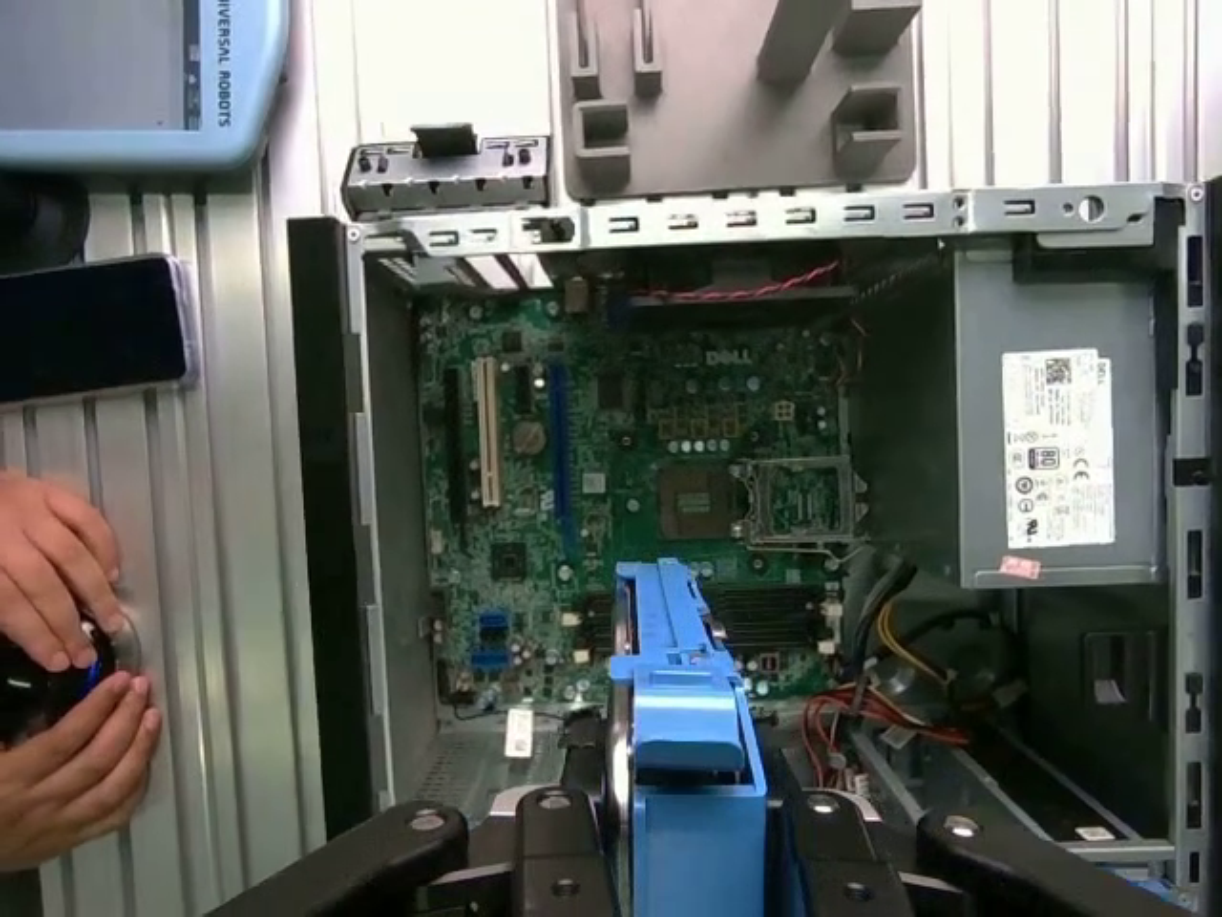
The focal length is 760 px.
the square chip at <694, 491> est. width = 1.7 inches
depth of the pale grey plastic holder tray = 17.4 inches
